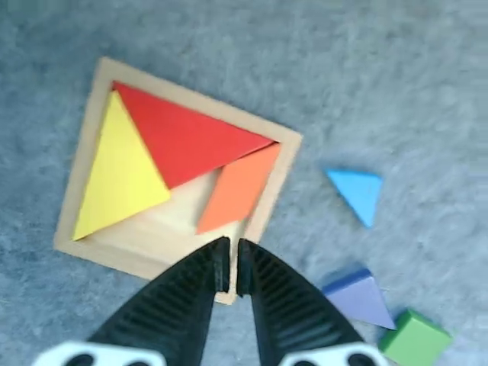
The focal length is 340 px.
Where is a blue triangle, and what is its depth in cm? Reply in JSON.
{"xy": [356, 192], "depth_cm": 20.7}
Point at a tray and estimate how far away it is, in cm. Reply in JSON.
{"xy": [163, 229], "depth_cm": 22.4}
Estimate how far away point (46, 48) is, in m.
0.197
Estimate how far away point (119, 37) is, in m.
0.195
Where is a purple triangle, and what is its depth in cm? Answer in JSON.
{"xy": [358, 296], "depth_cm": 22.7}
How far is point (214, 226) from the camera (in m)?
0.212
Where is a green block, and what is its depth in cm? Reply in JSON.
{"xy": [415, 339], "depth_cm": 23.3}
